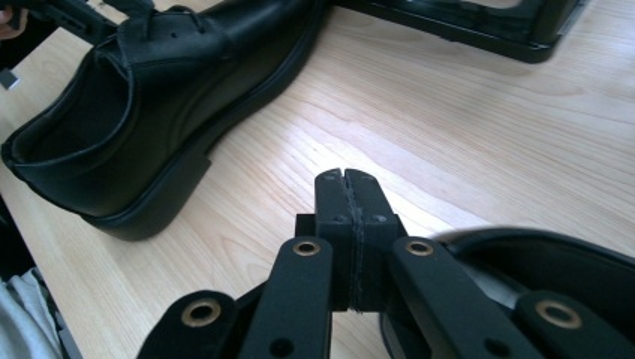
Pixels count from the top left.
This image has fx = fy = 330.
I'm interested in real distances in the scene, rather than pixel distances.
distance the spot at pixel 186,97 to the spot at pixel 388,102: 14.5 centimeters
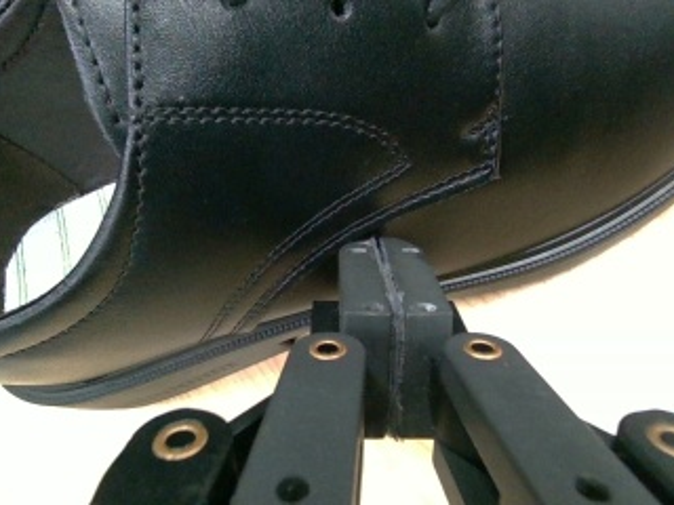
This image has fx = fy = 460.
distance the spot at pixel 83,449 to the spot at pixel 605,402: 16.8 centimeters
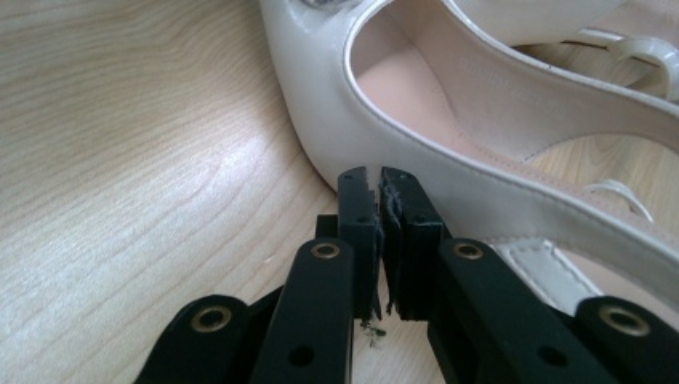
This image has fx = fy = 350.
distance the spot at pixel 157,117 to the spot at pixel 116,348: 7.2 centimeters
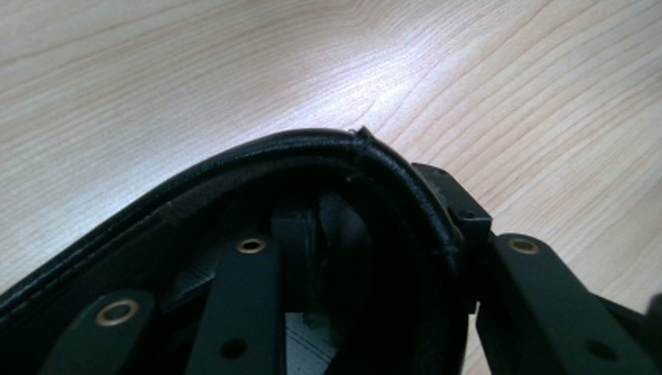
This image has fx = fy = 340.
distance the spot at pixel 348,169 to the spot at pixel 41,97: 13.4 centimeters
